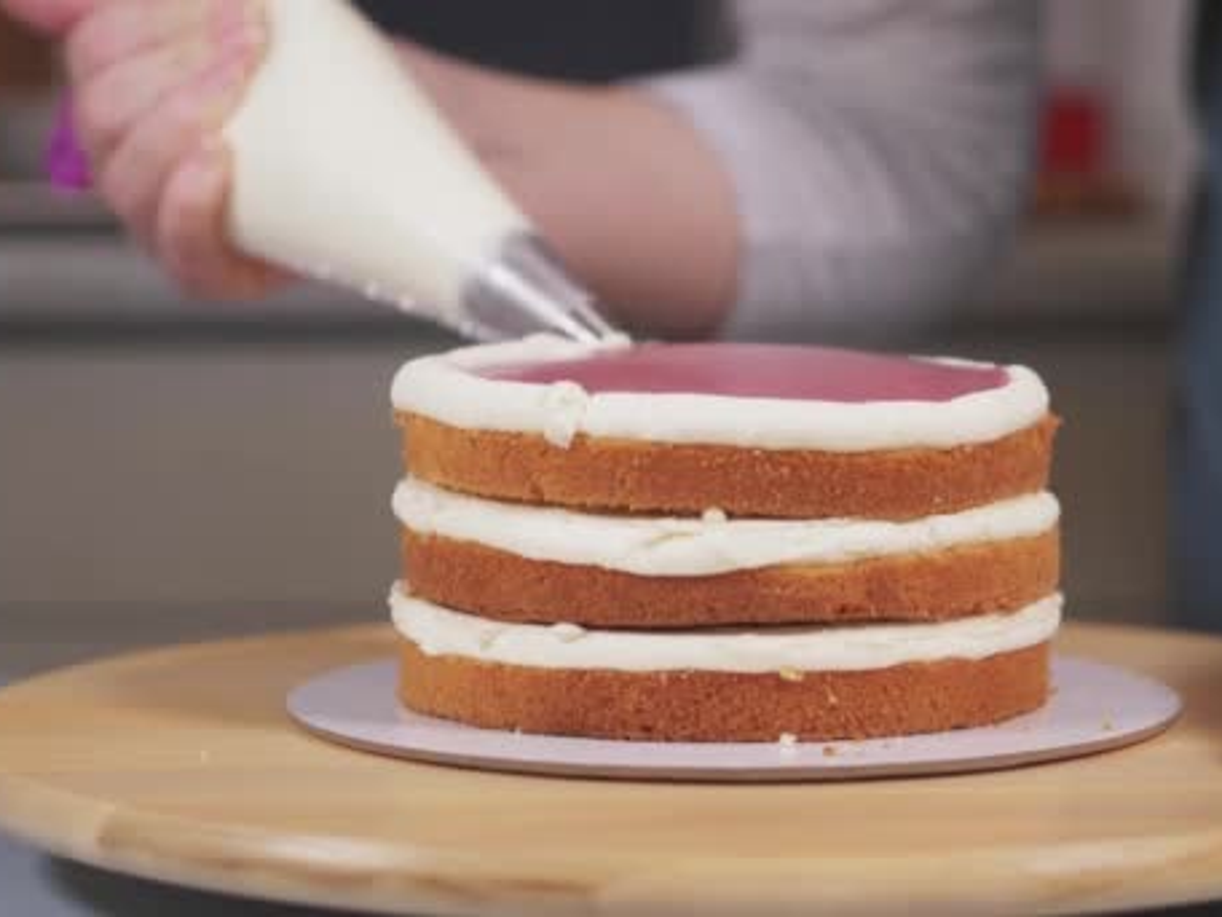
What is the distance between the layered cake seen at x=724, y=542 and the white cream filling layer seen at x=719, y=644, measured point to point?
Roughly 1.0 inches.
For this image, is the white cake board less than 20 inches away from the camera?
Nope.
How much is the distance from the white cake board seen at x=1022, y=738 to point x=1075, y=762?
Roughly 0.6 inches.
